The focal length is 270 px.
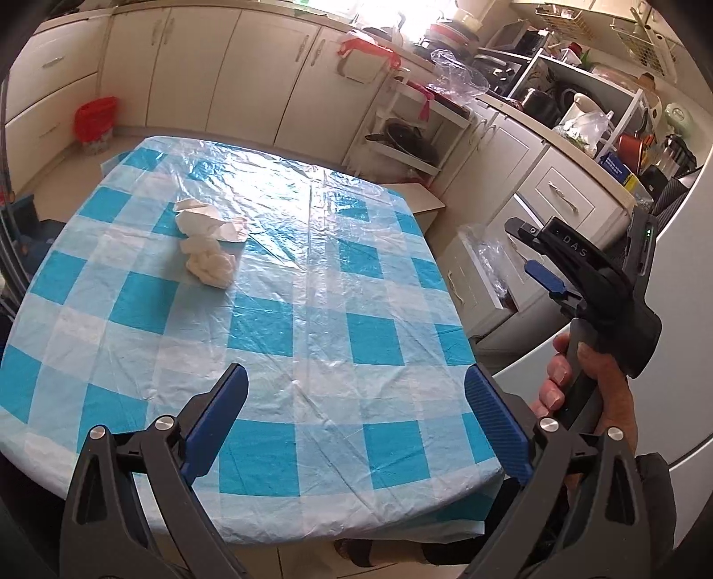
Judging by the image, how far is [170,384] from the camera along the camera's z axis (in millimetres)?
156

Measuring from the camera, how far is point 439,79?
883 millimetres

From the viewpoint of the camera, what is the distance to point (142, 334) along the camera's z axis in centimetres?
16.6

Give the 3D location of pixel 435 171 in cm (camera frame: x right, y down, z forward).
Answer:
(36.9, -54.0, 113.8)

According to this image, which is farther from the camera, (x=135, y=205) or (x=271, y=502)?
(x=135, y=205)

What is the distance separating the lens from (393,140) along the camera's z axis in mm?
1041

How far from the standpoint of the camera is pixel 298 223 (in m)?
0.33

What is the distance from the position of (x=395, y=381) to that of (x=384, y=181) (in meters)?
1.07

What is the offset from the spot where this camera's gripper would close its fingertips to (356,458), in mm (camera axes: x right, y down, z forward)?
(2, 93, 49)

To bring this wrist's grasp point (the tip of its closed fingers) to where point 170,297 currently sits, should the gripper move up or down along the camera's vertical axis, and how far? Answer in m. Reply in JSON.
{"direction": "up", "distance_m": 0.028}

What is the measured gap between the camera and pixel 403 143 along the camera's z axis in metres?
1.08

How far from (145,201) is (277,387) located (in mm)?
263

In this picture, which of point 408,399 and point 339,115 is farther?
point 339,115

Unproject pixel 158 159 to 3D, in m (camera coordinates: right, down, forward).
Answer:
(-0.283, -0.188, 0.289)

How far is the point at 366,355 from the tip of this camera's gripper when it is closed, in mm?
121

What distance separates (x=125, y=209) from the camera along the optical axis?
0.724 feet

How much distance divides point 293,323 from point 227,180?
23.3 centimetres

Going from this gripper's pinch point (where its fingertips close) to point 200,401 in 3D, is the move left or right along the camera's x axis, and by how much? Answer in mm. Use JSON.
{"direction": "left", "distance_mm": 53}

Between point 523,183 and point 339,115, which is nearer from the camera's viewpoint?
point 523,183

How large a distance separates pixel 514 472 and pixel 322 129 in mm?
1370

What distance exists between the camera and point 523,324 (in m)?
0.74

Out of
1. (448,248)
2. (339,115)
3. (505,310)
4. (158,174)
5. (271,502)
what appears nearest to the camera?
(271,502)

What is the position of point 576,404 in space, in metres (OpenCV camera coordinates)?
(0.158, 0.081, 0.134)

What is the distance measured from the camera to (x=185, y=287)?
0.691ft

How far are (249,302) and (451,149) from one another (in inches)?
46.33

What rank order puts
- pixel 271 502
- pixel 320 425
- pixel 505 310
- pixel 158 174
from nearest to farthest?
pixel 271 502, pixel 320 425, pixel 158 174, pixel 505 310

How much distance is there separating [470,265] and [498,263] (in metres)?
0.09
